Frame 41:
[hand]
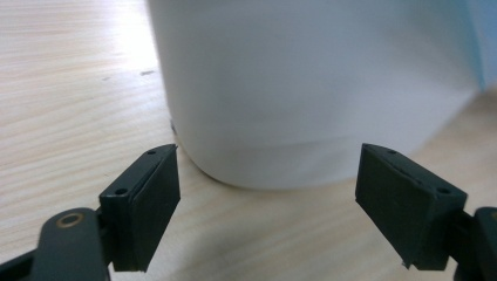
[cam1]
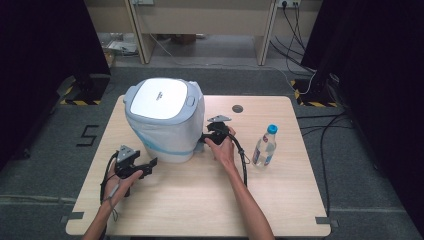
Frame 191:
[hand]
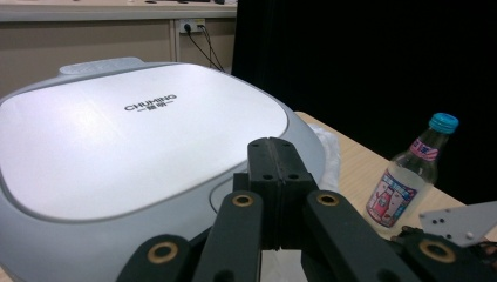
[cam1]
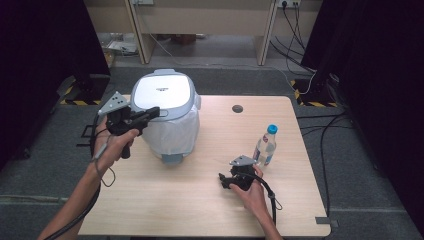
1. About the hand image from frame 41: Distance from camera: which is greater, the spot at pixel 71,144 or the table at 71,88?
the table at 71,88
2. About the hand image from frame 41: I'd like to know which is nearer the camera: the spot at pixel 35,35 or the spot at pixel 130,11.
the spot at pixel 35,35
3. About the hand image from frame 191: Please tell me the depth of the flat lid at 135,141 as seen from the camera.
about 14.4cm
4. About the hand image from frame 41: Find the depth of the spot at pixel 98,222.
about 6.1cm
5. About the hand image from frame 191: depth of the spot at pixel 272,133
about 16.8cm
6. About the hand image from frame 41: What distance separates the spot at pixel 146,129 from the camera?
about 17.7cm
